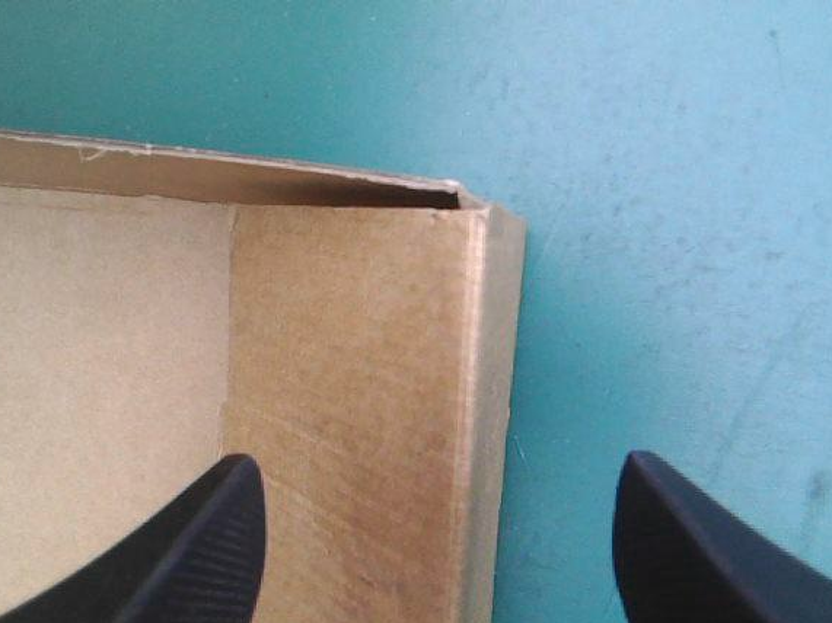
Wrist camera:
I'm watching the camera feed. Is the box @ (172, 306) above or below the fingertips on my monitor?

above

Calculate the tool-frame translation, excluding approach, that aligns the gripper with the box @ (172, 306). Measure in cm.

left 9.7 centimetres, down 2.0 centimetres

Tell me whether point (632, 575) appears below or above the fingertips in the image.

below

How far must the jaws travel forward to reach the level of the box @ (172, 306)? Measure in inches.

around 6.1 inches

